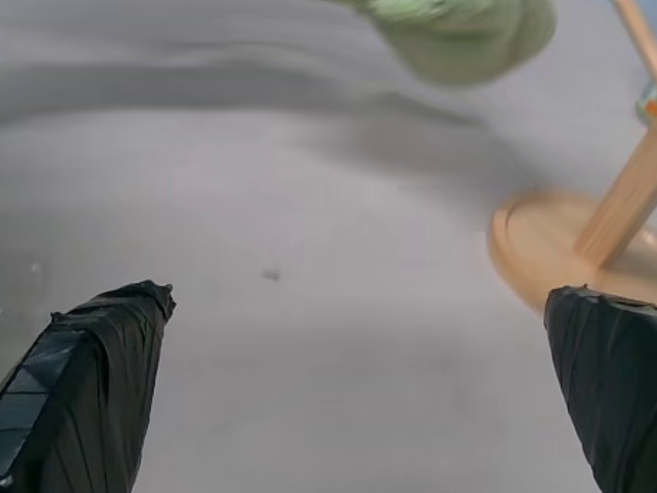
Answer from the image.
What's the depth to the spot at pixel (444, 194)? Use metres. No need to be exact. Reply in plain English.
From the lens, the spot at pixel (444, 194) is about 0.38 metres away.

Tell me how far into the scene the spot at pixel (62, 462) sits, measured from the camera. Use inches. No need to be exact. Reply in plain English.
Along the camera's viewing axis, the spot at pixel (62, 462) is 2 inches out.

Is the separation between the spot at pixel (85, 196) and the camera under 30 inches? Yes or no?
yes

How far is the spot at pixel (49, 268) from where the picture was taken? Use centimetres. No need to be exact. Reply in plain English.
In this image, the depth of the spot at pixel (49, 268) is roughly 27 centimetres.

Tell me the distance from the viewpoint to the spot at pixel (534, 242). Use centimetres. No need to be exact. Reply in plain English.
Along the camera's viewing axis, the spot at pixel (534, 242) is 35 centimetres out.

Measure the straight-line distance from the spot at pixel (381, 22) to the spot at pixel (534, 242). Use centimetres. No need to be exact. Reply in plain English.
From the spot at pixel (381, 22) to the spot at pixel (534, 242) it is 16 centimetres.

